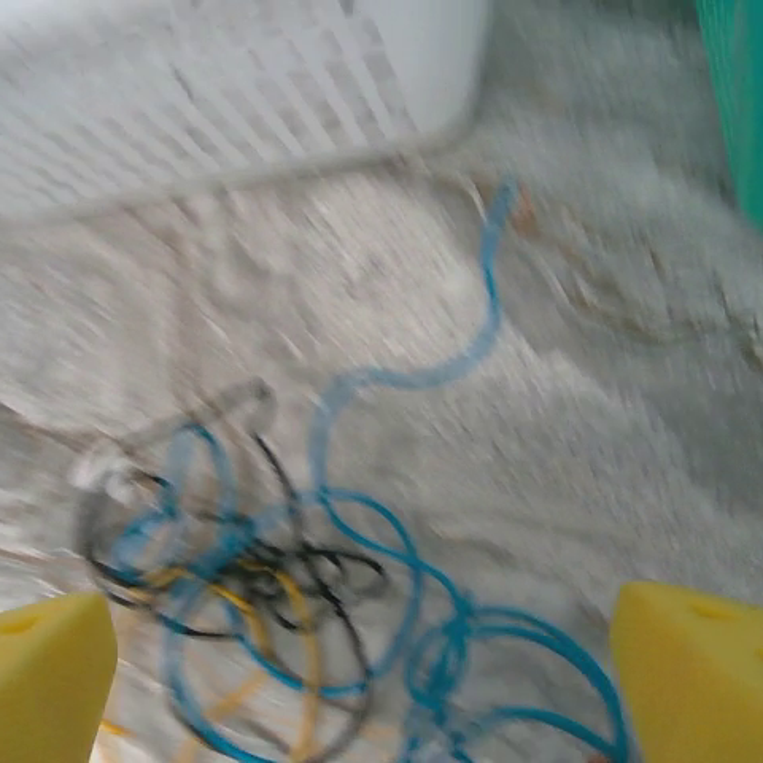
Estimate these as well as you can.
Operator: how much do we translate the arm in the plane at right angles to the fingers to target the white basket located at [162, 80]
Robot: 5.1 centimeters left and 7.5 centimeters up, then it's aligned.
Operator: Is the gripper going to be short of the white basket located at [162, 80] even after moving 20 centimeters in the direction it points? Reply YES or NO.
Robot: NO
